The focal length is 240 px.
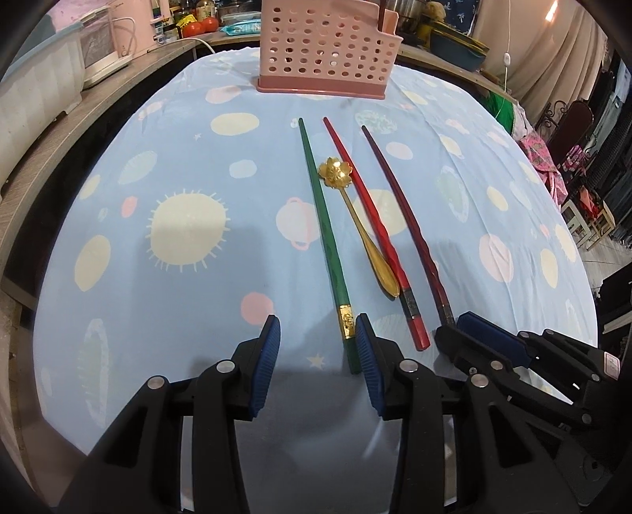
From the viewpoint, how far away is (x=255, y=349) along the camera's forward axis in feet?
0.29

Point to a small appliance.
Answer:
(102, 58)

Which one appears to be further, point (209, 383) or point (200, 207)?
point (200, 207)

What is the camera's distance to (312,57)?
22.4 cm

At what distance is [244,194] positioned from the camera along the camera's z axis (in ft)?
0.57

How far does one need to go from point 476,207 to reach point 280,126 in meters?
0.21

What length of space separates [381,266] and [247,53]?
0.51m

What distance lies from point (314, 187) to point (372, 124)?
0.425 ft

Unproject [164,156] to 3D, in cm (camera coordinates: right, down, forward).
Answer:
(-14.7, -9.7, 18.7)

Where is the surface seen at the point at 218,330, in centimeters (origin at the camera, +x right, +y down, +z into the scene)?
(-5.5, 4.1, 12.4)

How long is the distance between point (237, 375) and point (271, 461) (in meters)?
0.07

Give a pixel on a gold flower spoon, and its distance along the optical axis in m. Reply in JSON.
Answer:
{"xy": [356, 213], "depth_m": 0.175}

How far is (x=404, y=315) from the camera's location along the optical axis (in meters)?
0.14

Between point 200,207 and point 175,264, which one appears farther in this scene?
point 200,207

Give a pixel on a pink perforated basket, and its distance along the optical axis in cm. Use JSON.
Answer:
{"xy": [323, 47], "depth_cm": 21.3}

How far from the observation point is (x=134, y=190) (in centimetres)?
16.5

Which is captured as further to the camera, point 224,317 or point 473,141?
point 473,141

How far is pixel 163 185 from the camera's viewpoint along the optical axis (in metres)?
0.17

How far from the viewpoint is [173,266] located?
13.8 centimetres

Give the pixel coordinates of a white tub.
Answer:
(35,99)

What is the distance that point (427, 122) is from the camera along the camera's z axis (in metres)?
0.27
